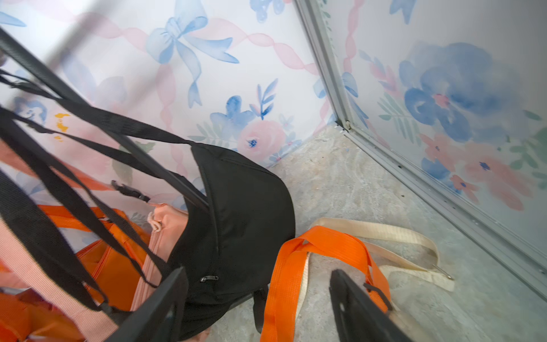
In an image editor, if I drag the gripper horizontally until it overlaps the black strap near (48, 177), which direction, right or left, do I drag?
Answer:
left
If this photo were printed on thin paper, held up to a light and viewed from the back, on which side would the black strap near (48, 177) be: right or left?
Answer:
right
